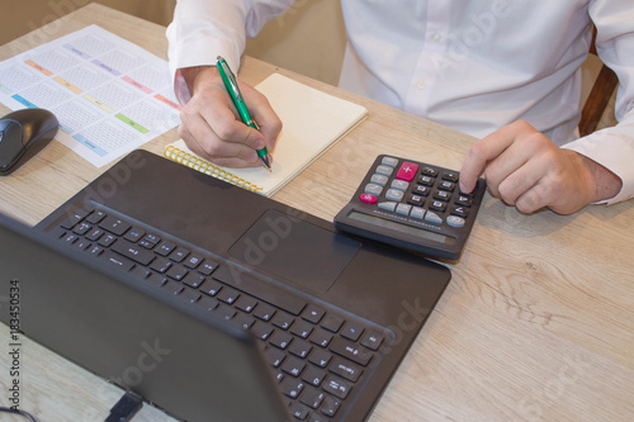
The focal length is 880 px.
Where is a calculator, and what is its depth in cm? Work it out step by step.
Position in the image: (412, 208)
Opposite edges: (350, 200), (476, 214)
Size in pixels = √((476 − 350)² + (214 − 200)²) = 127 px
Physical size ≈ 12.9 cm
Depth = focal length × physical size / size in pixels = 880 × 12.9 / 127 = 89.4 cm
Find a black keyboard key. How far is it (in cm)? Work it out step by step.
Position in the image: (260, 289)
Opposite edges: (216, 270), (303, 308)
Size in pixels = √((303 − 216)² + (308 − 270)²) = 95 px
Physical size ≈ 8.9 cm
Depth = focal length × physical size / size in pixels = 880 × 8.9 / 95 = 82.4 cm
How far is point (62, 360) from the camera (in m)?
0.793
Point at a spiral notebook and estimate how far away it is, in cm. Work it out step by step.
Position in the image: (296, 134)
Opposite edges: (204, 172), (356, 104)
Size in pixels = √((356 − 204)² + (172 − 104)²) = 167 px
Physical size ≈ 19.6 cm
Depth = focal length × physical size / size in pixels = 880 × 19.6 / 167 = 103.3 cm
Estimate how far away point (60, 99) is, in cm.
106.5
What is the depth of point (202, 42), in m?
1.091
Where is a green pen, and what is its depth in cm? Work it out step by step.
Position in the image: (240, 104)
Opposite edges: (218, 56), (270, 170)
Size in pixels = √((270 − 218)² + (170 − 56)²) = 125 px
Physical size ≈ 14.0 cm
Depth = focal length × physical size / size in pixels = 880 × 14.0 / 125 = 98.6 cm
